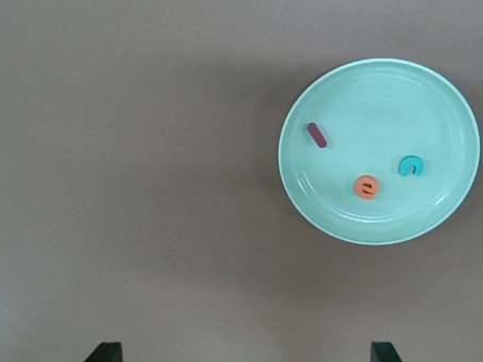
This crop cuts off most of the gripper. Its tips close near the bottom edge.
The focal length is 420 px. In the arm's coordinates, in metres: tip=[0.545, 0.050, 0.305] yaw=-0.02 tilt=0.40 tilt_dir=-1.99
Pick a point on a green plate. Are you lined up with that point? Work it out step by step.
Green plate: at (432, 112)
Spot straight below the gripper: (311, 125)
Gap right in the image ≈ 0.120 m
Gap up in the image ≈ 0.015 m
Image right, in the arm's axes = (cos(yaw), sin(yaw)) = (cos(-0.02), sin(-0.02)) = (1.000, -0.020)
Image up, in the arm's axes = (-sin(yaw), cos(yaw)) = (0.020, 1.000)
Move = gap right × image right + gap up × image up = 0.120 × (1.000, -0.020) + 0.015 × (0.020, 1.000) = (0.120, 0.013) m
Target = tip + move = (0.545, 0.050) + (0.120, 0.013) = (0.665, 0.063) m
Distance to move = √(0.120² + 0.013²) = 0.121 m
Lined up (within 0.02 m)? 0.121 ≥ 0.02, so no
